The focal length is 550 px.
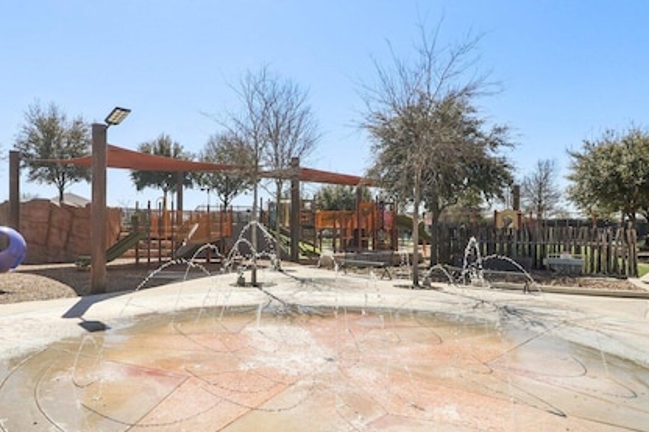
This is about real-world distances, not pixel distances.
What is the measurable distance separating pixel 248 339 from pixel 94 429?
320 cm

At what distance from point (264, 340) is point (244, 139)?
14290mm

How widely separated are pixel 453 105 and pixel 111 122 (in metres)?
9.11

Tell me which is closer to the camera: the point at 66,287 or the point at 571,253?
the point at 66,287

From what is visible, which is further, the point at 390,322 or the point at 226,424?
the point at 390,322

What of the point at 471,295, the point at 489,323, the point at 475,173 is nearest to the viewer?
the point at 489,323

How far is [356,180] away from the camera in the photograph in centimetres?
2155

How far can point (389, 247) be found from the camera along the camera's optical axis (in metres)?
26.5

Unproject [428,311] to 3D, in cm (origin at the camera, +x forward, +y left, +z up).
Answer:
(965, -176, -163)

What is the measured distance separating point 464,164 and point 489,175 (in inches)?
112

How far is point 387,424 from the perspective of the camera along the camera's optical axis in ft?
13.9

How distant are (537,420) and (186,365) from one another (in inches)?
132

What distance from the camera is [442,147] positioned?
13.9m

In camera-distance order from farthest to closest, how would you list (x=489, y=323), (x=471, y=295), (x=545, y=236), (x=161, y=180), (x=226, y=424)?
1. (x=161, y=180)
2. (x=545, y=236)
3. (x=471, y=295)
4. (x=489, y=323)
5. (x=226, y=424)

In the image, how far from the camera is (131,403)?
456 centimetres

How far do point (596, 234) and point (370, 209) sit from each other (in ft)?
34.0

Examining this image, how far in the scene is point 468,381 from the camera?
5.44 m

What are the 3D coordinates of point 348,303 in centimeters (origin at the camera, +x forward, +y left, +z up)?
(1037, -44, -163)

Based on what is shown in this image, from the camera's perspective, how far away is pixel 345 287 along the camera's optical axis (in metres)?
12.7

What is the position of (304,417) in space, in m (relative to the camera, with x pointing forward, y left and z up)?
(4.33, 0.16, -1.57)

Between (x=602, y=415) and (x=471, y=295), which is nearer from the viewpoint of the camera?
(x=602, y=415)

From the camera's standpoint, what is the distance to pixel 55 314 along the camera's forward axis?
876cm

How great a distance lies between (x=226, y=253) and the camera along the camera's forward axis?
19.9m
